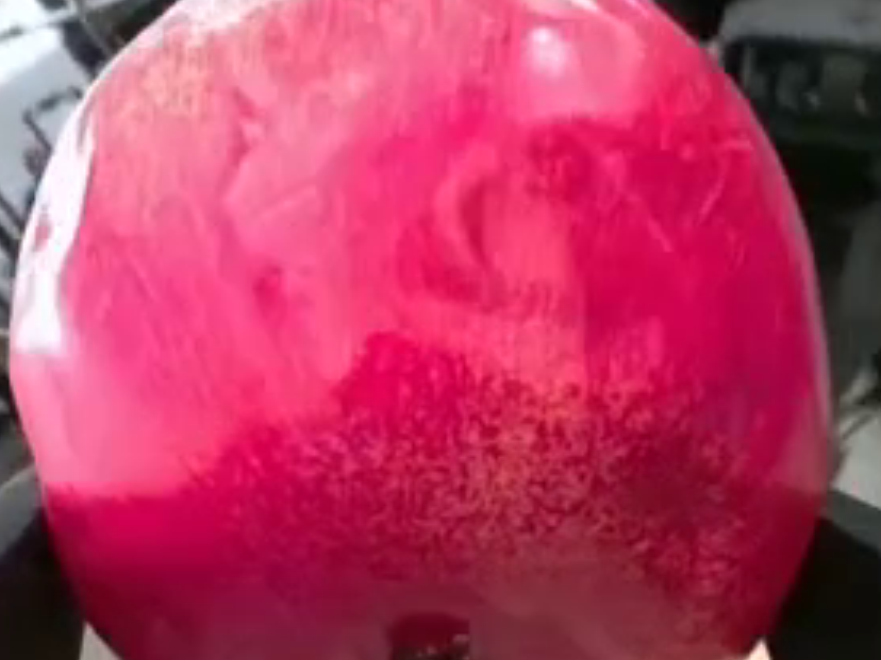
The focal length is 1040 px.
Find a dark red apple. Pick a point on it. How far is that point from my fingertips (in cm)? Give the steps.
Where the fingertips would meet: pixel (420, 531), depth ≈ 11.0 cm
Dark red apple: pixel (419, 368), depth ≈ 7.6 cm
Ahead = object depth - fingertip depth = 7.6 - 11.0 = -3.4 cm
Right of the fingertips ≈ -0.3 cm
Down from the fingertips ≈ -1.8 cm
Straight-line distance = sqrt(ahead^2 + right^2 + down^2) = sqrt((-3.4)^2 + (-0.3)^2 + (-1.8)^2) = 3.9 cm
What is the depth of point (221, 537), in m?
0.080
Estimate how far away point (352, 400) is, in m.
0.076
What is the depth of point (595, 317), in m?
0.076
